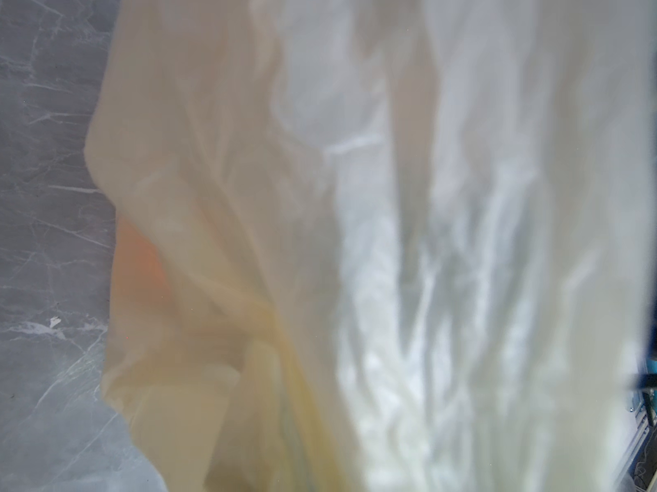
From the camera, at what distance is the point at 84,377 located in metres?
0.190

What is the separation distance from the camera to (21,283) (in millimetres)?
169

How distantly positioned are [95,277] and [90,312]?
0.082ft

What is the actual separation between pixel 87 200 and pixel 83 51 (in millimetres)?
103

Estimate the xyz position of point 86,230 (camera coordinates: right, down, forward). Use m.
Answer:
(-0.182, -0.011, 0.187)

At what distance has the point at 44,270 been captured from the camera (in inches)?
6.90

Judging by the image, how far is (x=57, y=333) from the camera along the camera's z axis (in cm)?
18.0

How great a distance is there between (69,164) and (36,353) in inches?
5.11

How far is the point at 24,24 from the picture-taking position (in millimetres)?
164

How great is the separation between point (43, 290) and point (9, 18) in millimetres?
177

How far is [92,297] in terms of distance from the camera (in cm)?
19.0

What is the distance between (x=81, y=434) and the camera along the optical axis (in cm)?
19.0

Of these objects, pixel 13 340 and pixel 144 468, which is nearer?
pixel 13 340

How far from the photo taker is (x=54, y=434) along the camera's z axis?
18.2cm

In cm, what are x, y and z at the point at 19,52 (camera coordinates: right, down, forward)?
(-21.4, -12.5, 16.4)

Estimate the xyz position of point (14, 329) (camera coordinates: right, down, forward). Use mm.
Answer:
(-219, 54, 168)

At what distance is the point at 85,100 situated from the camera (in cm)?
18.3

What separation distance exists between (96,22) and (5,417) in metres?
0.274

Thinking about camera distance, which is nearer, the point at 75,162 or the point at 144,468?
the point at 75,162

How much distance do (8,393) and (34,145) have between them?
0.163m
